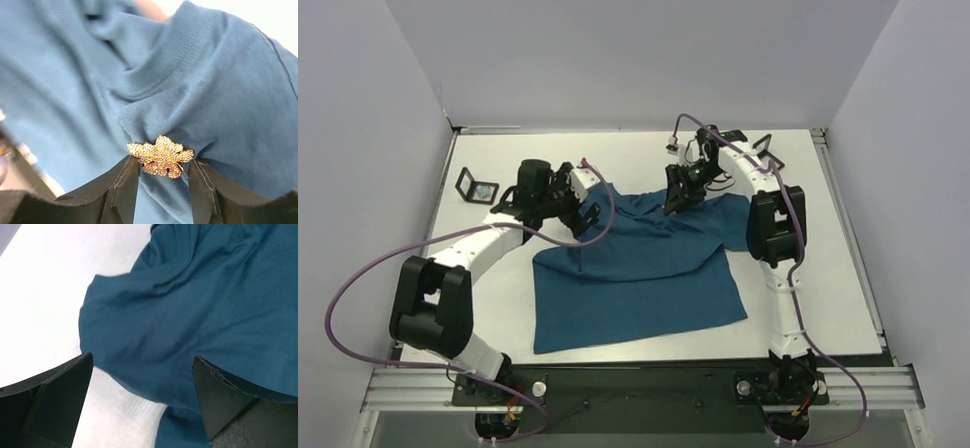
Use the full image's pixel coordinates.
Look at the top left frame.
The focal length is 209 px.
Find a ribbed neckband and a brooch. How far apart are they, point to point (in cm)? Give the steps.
Ribbed neckband: pixel (171, 55), depth ≈ 13.4 cm
Brooch: pixel (161, 155), depth ≈ 14.2 cm
Difference across the image ≈ 6.6 cm
Depth difference = 14.2 - 13.4 = 0.8 cm
Total distance = √(difference across the image² + depth difference²) = √(6.6² + 0.8²) = 6.6 cm
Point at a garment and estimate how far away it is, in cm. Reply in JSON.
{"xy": [239, 100], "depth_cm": 12.5}
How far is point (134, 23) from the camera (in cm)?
14.4
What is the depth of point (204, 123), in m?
0.134
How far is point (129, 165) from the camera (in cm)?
11.5
